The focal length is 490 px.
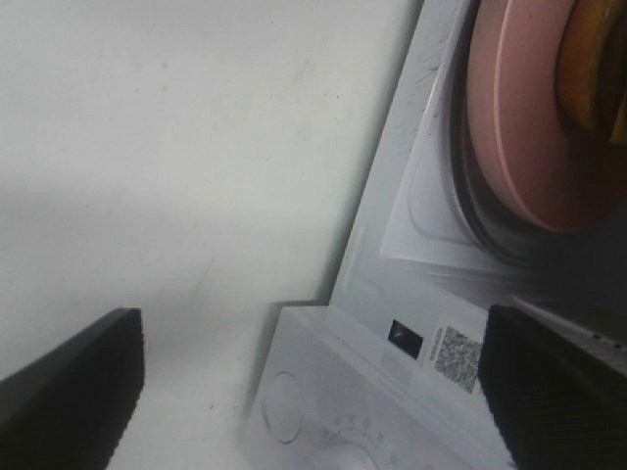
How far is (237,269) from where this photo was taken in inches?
11.15

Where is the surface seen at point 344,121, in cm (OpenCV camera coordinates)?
(1.9, -5.7, 29.8)

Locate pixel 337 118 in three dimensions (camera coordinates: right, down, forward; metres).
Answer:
(0.014, -0.059, 0.295)

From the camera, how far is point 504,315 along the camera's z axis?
0.363 feet

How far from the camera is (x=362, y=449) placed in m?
0.224

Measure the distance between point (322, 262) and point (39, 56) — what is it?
19.0 cm

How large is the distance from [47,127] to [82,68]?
30 mm

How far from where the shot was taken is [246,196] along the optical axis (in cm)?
27.4

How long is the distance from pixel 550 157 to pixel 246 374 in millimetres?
241

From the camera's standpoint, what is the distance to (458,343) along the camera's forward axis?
20.1 centimetres

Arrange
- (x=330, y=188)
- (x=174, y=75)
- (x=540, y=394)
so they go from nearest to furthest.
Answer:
(x=540, y=394) → (x=174, y=75) → (x=330, y=188)

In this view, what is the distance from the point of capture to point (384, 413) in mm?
223

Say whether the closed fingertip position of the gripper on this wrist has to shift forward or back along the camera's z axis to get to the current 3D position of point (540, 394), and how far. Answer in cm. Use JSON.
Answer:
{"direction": "back", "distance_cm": 2.5}

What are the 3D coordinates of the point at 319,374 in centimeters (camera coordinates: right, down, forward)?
(0.3, 8.4, 26.1)

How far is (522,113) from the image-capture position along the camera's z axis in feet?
0.988

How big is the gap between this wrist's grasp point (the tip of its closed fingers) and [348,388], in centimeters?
13.5

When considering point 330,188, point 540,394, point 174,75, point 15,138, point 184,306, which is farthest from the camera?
point 330,188

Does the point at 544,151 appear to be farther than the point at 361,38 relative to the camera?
Yes

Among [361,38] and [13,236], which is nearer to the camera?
[13,236]

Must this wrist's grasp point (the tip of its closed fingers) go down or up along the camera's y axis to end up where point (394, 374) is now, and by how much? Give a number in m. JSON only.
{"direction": "down", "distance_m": 0.041}

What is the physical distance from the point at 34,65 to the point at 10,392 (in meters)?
0.168

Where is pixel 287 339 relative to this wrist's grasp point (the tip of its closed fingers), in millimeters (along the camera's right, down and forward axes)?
(-15, 41, 168)

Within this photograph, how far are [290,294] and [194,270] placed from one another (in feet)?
0.223

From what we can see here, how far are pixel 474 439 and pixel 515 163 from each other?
17.8cm

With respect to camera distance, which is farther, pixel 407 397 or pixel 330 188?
pixel 330 188

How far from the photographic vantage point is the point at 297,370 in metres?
0.276

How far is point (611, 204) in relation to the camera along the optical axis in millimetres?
350
